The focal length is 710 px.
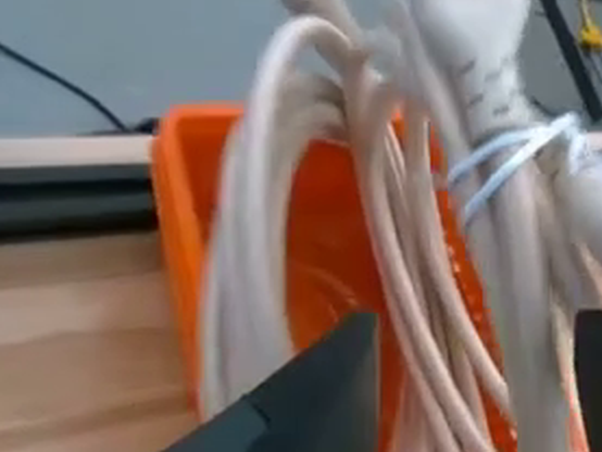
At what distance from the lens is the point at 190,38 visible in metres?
1.391

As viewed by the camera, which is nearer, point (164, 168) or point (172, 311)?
point (164, 168)

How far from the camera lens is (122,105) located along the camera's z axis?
1276 mm

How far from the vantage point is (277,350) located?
5.55 inches

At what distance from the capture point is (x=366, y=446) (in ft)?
0.293

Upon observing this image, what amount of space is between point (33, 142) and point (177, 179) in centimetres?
9.1

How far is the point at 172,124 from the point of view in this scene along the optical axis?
214mm

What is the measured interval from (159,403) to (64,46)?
45.22 inches

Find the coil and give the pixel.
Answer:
(520, 287)

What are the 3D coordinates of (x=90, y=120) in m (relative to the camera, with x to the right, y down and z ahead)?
(-0.343, -0.176, 1.243)

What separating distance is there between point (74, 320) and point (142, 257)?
32 mm

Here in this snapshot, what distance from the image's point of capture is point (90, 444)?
0.777ft

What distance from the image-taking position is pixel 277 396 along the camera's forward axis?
0.076 meters

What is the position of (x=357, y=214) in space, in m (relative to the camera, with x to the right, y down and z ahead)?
(0.024, -0.005, 0.293)

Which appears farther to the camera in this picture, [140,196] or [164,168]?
[140,196]

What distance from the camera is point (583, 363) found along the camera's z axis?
96 mm

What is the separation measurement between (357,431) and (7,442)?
0.585 feet
